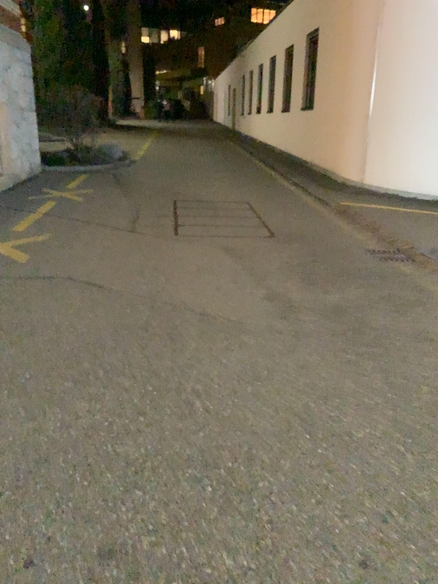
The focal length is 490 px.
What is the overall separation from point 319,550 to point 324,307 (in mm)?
2184

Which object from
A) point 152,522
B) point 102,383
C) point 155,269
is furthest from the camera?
point 155,269

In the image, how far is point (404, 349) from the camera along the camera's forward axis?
309 cm

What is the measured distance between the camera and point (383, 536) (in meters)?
1.74

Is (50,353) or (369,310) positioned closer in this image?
(50,353)

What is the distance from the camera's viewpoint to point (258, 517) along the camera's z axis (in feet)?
5.88

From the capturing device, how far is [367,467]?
6.79 feet

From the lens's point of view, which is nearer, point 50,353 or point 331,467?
point 331,467

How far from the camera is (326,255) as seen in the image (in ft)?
16.4

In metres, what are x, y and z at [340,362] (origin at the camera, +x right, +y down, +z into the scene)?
(0.72, 0.46, 2.90)

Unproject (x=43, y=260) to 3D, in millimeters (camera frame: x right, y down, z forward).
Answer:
(-1560, -228, 4371)

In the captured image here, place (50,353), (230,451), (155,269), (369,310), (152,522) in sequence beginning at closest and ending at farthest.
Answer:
(152,522) → (230,451) → (50,353) → (369,310) → (155,269)

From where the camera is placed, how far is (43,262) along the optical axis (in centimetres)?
432

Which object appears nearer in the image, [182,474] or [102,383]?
[182,474]

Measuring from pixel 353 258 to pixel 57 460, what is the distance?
12.2ft

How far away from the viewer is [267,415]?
2.38 m

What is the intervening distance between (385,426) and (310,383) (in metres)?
0.47

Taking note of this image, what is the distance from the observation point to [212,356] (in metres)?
2.91

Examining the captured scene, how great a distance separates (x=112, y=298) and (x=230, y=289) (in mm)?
946

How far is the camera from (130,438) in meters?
2.18

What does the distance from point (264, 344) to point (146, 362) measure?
0.76 metres

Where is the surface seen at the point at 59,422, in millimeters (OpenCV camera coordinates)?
(-733, 630, 2260)

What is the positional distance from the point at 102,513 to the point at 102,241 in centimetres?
352
